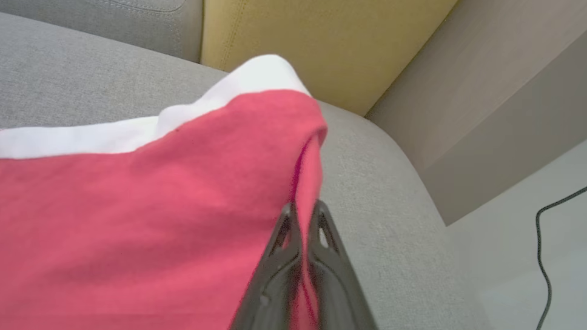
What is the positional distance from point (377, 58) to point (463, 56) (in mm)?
106

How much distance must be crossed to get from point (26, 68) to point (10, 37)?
4.5cm

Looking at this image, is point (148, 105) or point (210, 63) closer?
point (148, 105)

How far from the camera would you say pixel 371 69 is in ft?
1.389

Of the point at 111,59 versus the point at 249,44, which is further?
the point at 249,44

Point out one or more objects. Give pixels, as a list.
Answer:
- folded red garment (110, 231)

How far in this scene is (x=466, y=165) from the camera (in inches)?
16.14

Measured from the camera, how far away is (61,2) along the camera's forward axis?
0.364 metres

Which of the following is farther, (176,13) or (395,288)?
(176,13)

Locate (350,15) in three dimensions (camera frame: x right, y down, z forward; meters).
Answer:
(0.068, -0.179, 0.357)

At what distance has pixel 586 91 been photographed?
31.7cm

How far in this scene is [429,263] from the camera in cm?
29.5

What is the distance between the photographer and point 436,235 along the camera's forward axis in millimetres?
329

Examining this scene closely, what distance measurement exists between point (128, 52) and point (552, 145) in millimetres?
524

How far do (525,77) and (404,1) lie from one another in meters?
0.158

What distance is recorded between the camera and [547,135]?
37.0cm

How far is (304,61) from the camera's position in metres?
0.401

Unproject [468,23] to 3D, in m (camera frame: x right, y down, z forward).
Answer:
(0.221, -0.178, 0.369)
